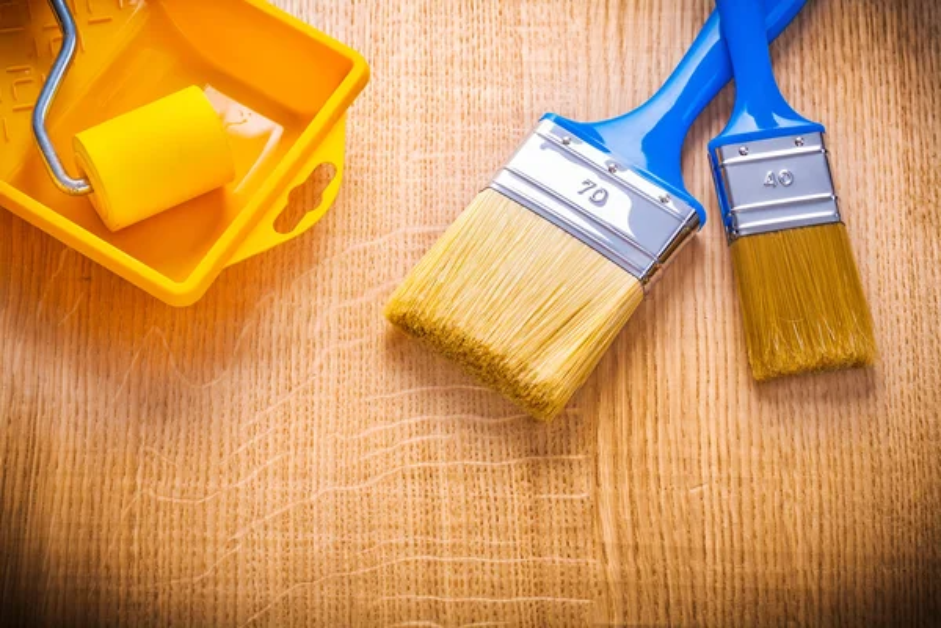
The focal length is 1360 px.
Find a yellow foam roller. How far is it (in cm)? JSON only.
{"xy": [154, 157], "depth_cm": 48.2}
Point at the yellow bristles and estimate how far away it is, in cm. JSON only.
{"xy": [518, 303], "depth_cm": 48.4}
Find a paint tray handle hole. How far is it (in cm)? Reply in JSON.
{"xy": [305, 198], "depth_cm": 52.4}
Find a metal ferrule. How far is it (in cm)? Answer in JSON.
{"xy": [598, 200], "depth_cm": 49.4}
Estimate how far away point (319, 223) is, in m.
0.521
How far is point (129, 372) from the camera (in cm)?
50.9
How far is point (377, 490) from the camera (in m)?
0.501
